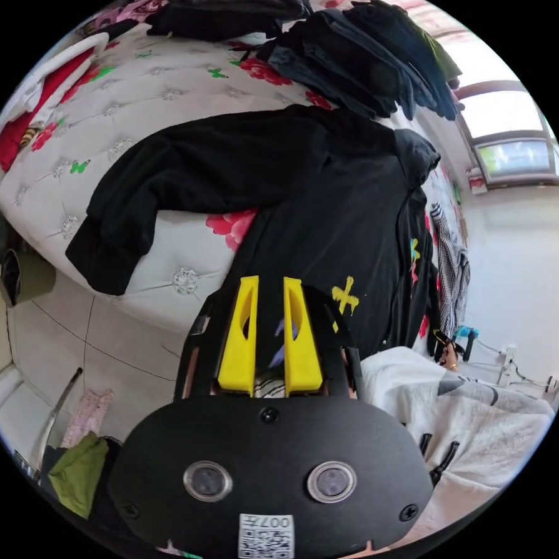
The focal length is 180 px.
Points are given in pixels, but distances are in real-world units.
how far away is the spot at x=183, y=296 from the spot at x=173, y=141
Roughly is fine. Spell it out.

Twenty-four centimetres.

What's the camera's distance to the spot at x=392, y=287? Roughly is fine. Spell it out.

Forty-two centimetres.

The spot at x=279, y=131 and the spot at x=392, y=287: distance? Roughly is fine. Spell it out.

Forty-five centimetres.

The spot at x=389, y=293 is how far from the camera? Roughly is fine. Spell it out.

Forty-two centimetres.

What depth does the camera see the spot at x=277, y=246 at? Roughly is fine. Spell it out.

Twenty-eight centimetres.

Please report the distance between the lens and the spot at x=173, y=141. Roughly is fine. Spell it out.

Nineteen centimetres.

Which lies at the greater depth: the spot at x=183, y=296 or the spot at x=284, y=229?

The spot at x=284, y=229.

What is the distance between the spot at x=284, y=229 and the spot at x=389, y=293, measured point to point? Roughly is fine. Spell it out.

Thirty-four centimetres.

